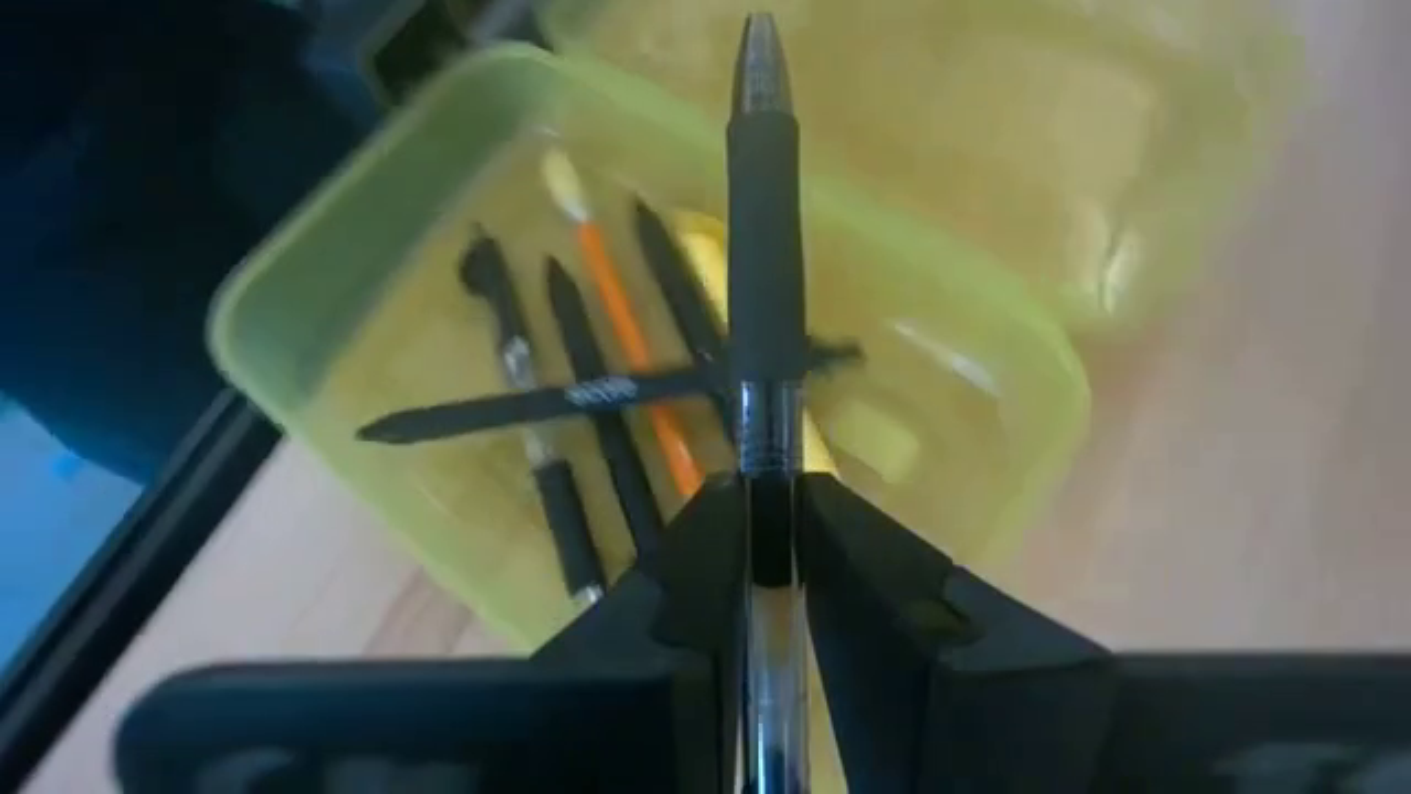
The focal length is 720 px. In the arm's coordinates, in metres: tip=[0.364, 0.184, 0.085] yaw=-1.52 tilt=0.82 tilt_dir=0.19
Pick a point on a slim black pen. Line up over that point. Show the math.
Slim black pen: pixel (755, 290)
Spot straight below the gripper: (773, 520)
Offset right in the picture ~ 0.000 m
Offset up in the picture ~ 0.027 m
Picture right, in the arm's axes = (cos(yaw), sin(yaw)) = (cos(-1.52), sin(-1.52)) = (0.051, -0.999)
Picture up, in the arm's axes = (-sin(yaw), cos(yaw)) = (0.999, 0.051)
Move = offset right * picture right + offset up * picture up = 0.000 * (0.051, -0.999) + 0.027 * (0.999, 0.051) = (0.027, 0.001) m
New position = tip + move = (0.364, 0.184) + (0.027, 0.001) = (0.391, 0.185) m
Distance to move = sqrt(0.027**2 + 0.001**2) = 0.027 m
Lined up before moving (within 0.02 m)? 0.027 >= 0.02, so no
